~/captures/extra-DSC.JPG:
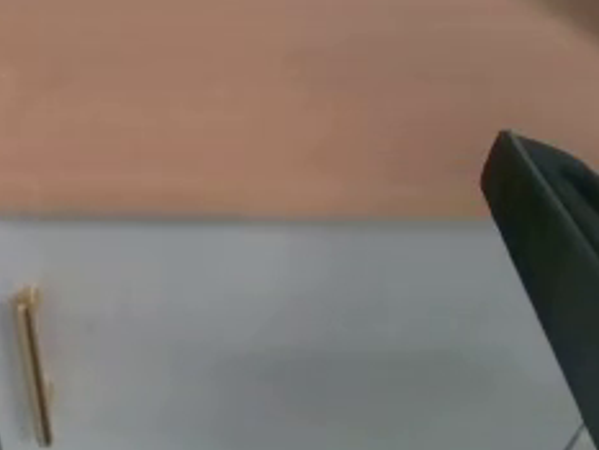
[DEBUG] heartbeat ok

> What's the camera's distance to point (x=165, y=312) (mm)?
466 millimeters
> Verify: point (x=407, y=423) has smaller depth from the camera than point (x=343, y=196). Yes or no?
no
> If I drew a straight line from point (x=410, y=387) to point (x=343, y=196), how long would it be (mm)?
191 millimeters
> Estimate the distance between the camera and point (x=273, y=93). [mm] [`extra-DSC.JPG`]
467 millimeters
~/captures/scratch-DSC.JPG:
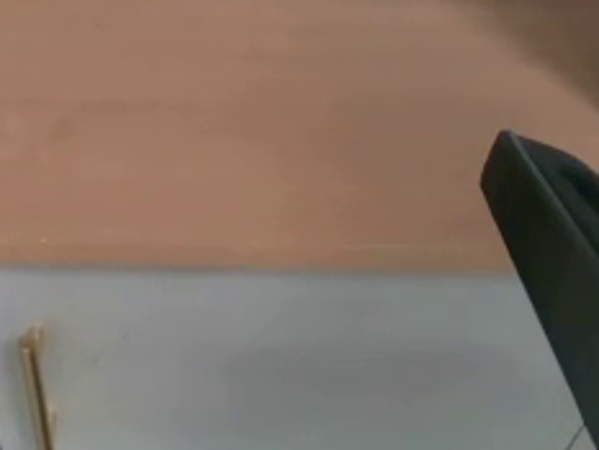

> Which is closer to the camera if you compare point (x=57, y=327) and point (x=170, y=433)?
point (x=57, y=327)
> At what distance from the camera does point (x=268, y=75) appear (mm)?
537 millimeters
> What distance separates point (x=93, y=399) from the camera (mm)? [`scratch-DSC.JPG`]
522 millimeters
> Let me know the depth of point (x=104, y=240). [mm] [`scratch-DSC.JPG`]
419 millimeters
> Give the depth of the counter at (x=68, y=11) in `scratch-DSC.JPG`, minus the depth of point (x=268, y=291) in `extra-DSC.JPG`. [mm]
102 millimeters
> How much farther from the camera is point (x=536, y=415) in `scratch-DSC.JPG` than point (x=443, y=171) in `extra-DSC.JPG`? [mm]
161 millimeters
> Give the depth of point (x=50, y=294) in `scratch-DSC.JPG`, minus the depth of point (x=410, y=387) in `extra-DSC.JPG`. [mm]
-132 millimeters
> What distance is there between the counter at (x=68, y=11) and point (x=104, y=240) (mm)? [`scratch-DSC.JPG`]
222 millimeters
